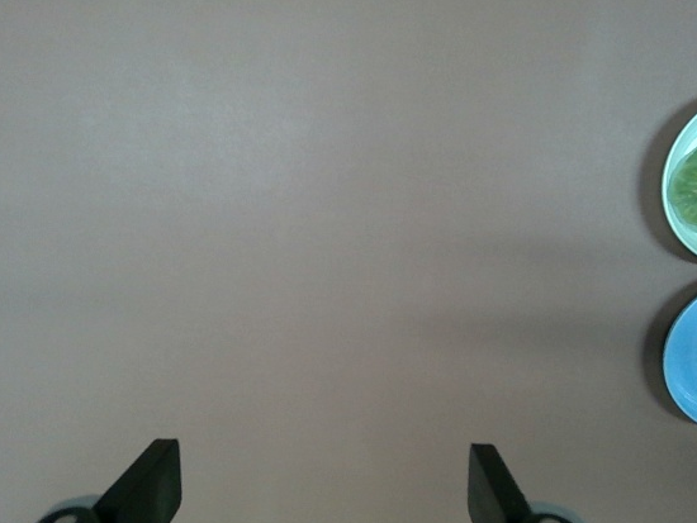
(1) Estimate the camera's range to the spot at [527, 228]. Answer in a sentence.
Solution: The spot at [527, 228] lies at roughly 0.58 meters from the camera.
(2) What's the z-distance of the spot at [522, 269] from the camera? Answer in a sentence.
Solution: The spot at [522, 269] lies at roughly 0.59 meters from the camera.
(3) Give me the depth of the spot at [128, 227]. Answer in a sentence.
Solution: The spot at [128, 227] sits 0.61 meters from the camera.
